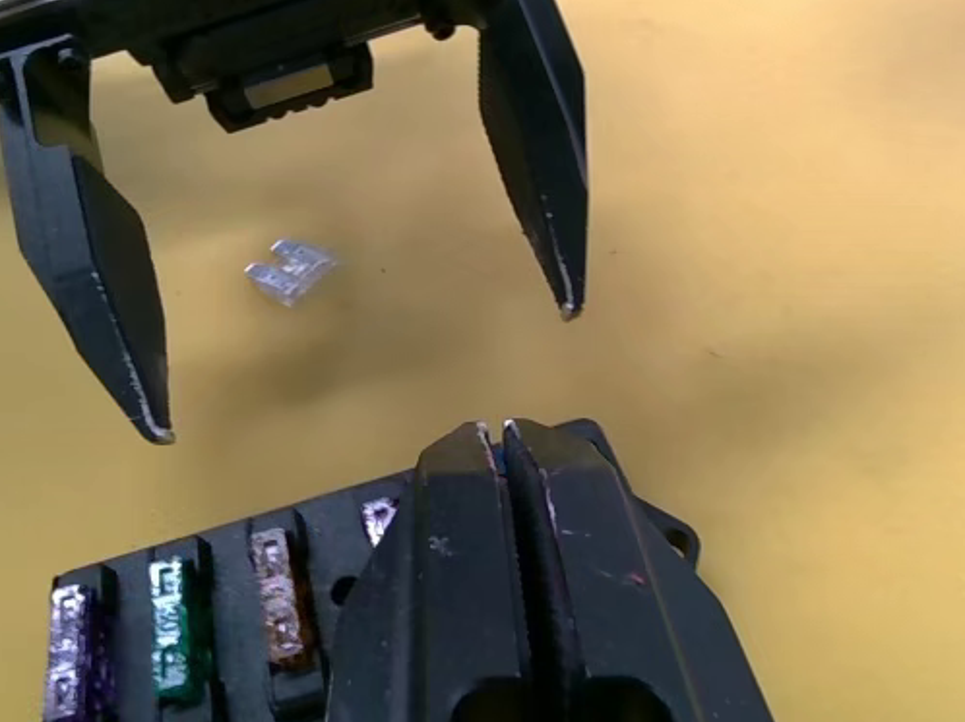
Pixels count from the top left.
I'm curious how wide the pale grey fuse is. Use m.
0.017
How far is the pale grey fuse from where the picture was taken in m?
0.190
